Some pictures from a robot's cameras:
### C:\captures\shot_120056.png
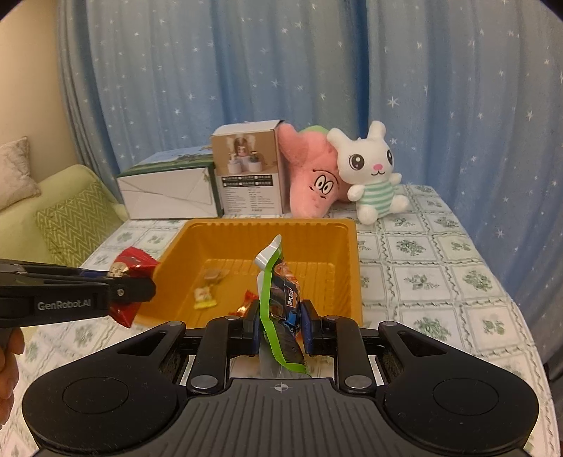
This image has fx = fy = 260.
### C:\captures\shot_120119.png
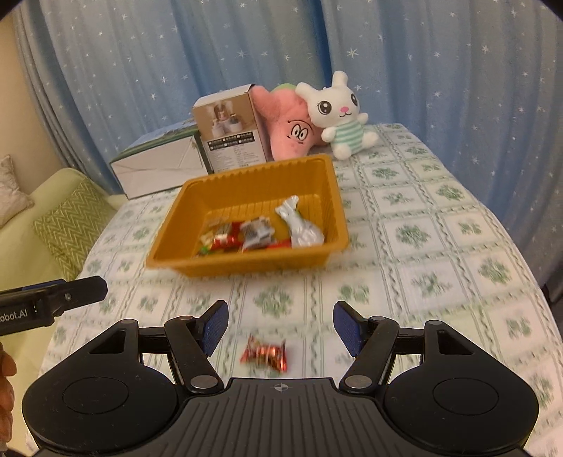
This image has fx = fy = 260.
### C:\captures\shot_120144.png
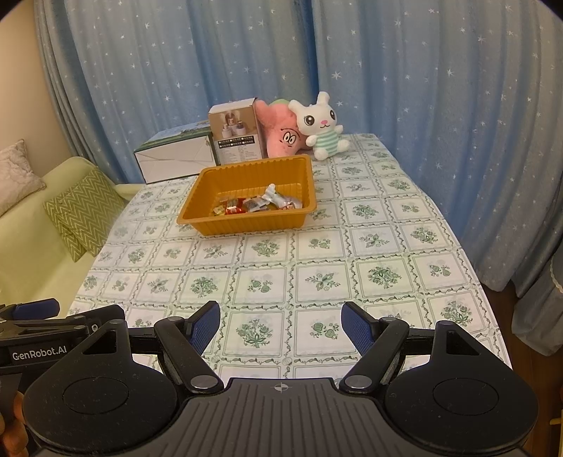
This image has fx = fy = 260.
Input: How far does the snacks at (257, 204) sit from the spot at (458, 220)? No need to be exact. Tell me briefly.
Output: Best guess: 99 centimeters.
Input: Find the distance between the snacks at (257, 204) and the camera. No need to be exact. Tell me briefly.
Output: Maybe 52 centimeters.
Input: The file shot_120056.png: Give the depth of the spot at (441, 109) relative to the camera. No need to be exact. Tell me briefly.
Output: About 52 centimeters from the camera.
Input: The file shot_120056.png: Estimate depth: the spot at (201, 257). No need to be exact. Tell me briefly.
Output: Close to 43 centimeters.
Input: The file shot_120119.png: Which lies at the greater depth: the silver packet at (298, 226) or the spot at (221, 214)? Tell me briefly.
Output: Farther: the spot at (221, 214)
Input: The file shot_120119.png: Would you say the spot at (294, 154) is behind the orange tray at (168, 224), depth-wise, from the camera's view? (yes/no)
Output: yes
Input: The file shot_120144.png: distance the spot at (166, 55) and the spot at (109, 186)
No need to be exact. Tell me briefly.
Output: Roughly 80 centimeters in a straight line.
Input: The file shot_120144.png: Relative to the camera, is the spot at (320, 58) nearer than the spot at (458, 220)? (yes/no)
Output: yes
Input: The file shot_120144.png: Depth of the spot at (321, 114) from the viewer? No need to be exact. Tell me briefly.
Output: Roughly 64 centimeters.
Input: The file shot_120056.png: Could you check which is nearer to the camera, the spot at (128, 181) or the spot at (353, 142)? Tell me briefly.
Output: Pretty sure it's the spot at (353, 142).
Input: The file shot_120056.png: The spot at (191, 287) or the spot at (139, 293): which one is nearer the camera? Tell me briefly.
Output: The spot at (139, 293).
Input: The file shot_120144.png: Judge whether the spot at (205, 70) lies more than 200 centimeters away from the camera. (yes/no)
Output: no
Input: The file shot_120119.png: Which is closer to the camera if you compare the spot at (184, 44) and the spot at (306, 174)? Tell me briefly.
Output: That's the spot at (306, 174).
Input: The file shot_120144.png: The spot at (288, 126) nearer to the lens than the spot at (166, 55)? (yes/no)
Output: yes
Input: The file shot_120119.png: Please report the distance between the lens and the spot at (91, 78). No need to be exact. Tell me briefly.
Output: The camera is 80 centimeters from the spot at (91, 78).
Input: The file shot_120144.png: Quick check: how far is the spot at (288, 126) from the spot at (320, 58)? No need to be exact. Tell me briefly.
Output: Just about 28 centimeters.
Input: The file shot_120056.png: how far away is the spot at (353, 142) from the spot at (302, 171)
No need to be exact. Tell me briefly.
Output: Estimated: 11 centimeters.
